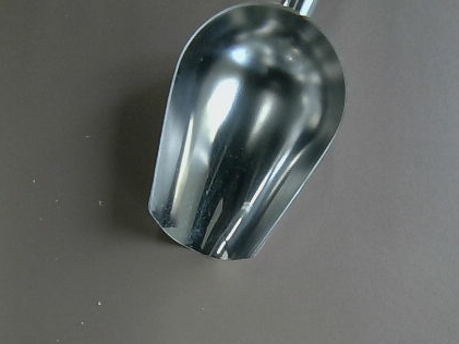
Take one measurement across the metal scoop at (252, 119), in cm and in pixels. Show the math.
Real size ~ 14.8 cm
Edges: (221, 258), (278, 4)
Apparent size = sqrt((278 - 221)**2 + (258 - 4)**2) = 260 px
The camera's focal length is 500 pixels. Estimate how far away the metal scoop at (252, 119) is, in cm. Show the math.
Distance from the camera = focal length * real size / apparent size = 500 * 14.8 / 260 = 28.5 cm
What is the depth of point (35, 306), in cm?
32.0
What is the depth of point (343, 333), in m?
0.326
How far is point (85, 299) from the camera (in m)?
0.321
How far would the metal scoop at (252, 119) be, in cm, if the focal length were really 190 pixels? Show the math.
Distance from the camera = focal length * real size / apparent size = 190 * 14.8 / 260 = 10.8 cm
